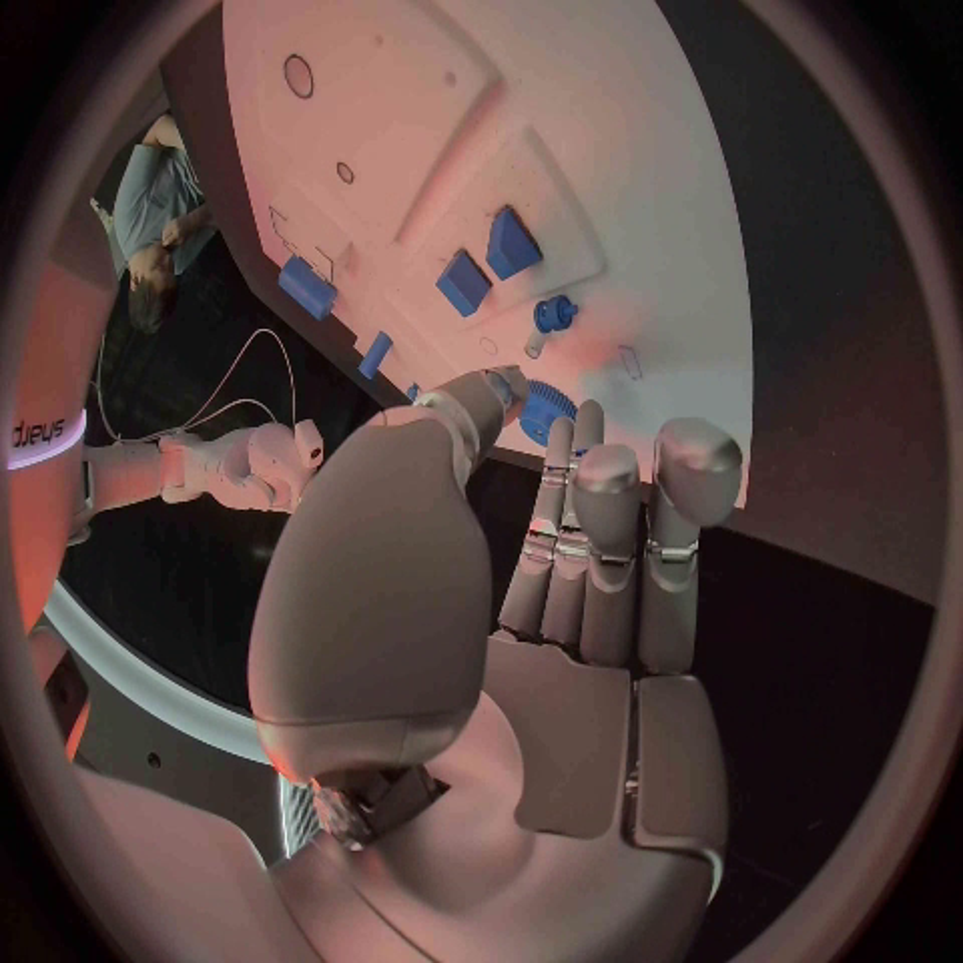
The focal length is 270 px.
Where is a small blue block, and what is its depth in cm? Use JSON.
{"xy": [462, 281], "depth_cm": 11.7}
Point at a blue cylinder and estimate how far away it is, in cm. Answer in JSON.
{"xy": [382, 342], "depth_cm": 22.9}
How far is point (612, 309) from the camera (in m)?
0.106
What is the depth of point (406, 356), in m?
0.252
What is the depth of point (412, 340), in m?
0.226
